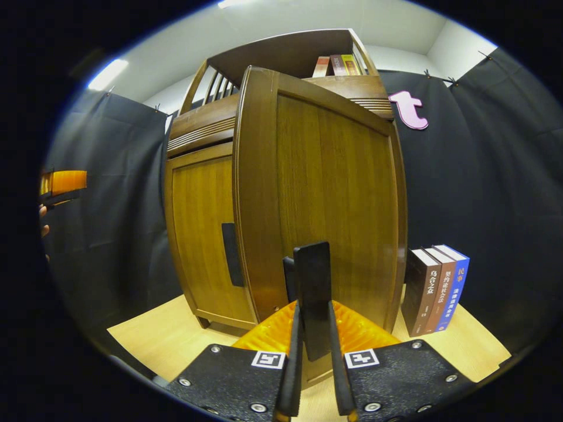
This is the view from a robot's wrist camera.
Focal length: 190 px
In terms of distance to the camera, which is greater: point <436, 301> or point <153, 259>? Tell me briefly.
When point <436, 301> and point <153, 259> are compared by camera distance, the farther is point <153, 259>.

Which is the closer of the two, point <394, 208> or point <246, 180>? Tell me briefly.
Of point <246, 180> and point <394, 208>, the one nearer the lens is point <246, 180>.

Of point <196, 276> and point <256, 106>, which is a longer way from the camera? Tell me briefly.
Given point <196, 276> and point <256, 106>, the farther one from the lens is point <196, 276>.

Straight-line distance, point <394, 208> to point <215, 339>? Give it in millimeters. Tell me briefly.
The distance separating point <394, 208> and point <215, 339> is roughly 679 millimeters.

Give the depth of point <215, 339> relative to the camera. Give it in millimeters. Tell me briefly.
The distance between the lens and point <215, 339> is 460 millimeters.

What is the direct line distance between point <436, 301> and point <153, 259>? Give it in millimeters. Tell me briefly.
Measured in 3D, the distance from point <436, 301> to point <153, 259> is 1393 millimeters.

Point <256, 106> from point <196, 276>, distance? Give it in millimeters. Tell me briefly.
The real-world distance between point <256, 106> and point <196, 276> is approximately 481 millimeters.

